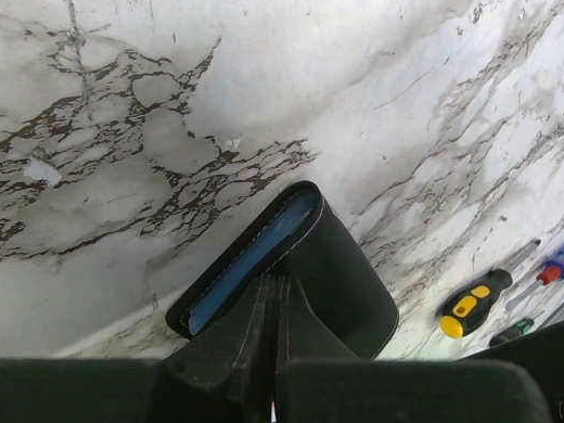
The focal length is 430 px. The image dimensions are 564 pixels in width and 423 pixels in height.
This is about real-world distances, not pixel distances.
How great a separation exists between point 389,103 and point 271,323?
115 mm

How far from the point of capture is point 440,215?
246 millimetres

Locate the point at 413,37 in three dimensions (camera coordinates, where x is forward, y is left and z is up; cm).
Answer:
(17.0, -5.2, 6.9)

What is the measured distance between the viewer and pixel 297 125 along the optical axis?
0.497 ft

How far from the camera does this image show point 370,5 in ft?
0.491

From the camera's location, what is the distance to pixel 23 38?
94 millimetres

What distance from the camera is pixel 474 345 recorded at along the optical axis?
408 mm

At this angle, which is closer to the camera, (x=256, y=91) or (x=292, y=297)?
(x=292, y=297)

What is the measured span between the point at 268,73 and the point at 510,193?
0.775ft

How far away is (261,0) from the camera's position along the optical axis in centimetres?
12.4

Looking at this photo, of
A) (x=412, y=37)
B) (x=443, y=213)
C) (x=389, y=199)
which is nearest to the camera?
(x=412, y=37)

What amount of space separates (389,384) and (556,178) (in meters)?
0.392

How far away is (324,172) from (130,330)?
92 millimetres

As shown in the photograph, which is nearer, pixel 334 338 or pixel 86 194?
pixel 334 338

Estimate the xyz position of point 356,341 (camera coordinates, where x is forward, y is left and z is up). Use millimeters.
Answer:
(188, -33, -58)

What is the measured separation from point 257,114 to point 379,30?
5.8 centimetres

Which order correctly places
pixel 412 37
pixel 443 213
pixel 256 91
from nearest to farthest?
pixel 256 91 → pixel 412 37 → pixel 443 213

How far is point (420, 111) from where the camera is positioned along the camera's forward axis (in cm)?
19.2

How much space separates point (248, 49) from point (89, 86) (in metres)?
0.047

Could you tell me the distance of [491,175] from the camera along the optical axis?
0.267 meters

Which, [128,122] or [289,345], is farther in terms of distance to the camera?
[128,122]

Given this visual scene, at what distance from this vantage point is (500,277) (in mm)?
331

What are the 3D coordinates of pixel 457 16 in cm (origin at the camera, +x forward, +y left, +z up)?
(18.1, -7.4, 8.3)
